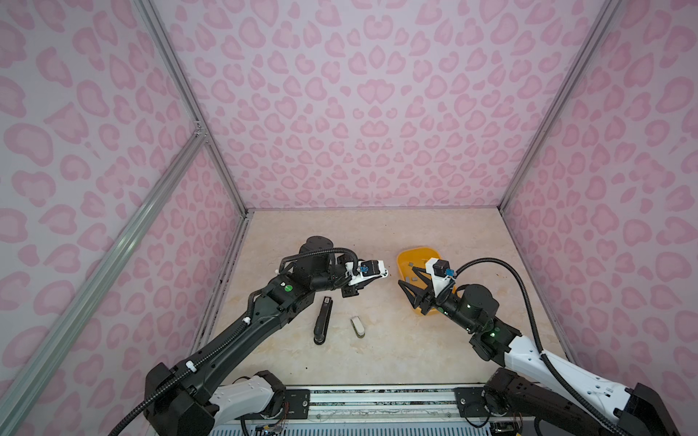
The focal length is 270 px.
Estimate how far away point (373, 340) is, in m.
0.87
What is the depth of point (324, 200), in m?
1.24
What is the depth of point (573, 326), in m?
0.89
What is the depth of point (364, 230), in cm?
116.8
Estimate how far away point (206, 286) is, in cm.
99.8
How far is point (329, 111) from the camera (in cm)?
93.8
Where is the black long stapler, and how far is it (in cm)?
(323, 319), 86.8 cm
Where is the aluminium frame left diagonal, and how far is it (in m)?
(200, 136), 0.915 m
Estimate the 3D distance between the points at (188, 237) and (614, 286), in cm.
128.8
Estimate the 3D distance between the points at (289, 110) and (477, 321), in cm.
86.0
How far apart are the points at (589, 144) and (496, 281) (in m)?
0.52
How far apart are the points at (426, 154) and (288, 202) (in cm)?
64.0
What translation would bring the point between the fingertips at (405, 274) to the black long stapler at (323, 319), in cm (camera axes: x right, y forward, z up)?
-24.2, 13.2, -16.3
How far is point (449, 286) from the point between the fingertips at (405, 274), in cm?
14.7
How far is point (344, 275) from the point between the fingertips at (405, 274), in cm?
20.0
